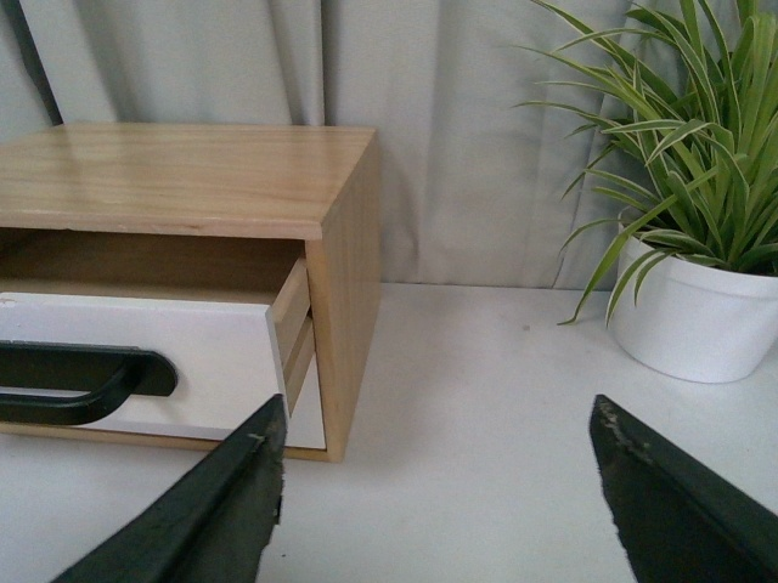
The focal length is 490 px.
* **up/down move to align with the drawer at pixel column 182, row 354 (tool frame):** Down: 8 cm
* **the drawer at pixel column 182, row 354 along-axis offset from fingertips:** 12 cm
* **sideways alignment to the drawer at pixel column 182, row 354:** Left: 11 cm
